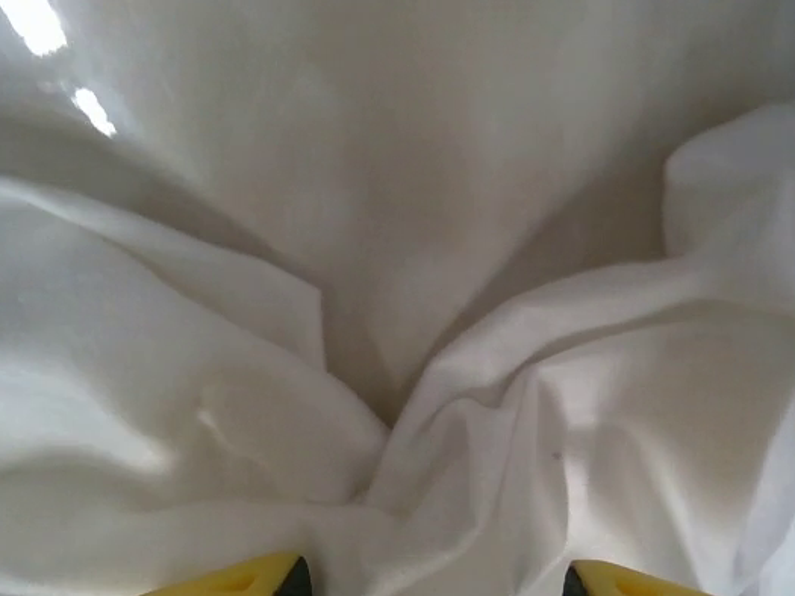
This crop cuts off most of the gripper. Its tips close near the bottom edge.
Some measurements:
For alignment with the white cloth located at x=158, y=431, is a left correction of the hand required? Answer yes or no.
yes
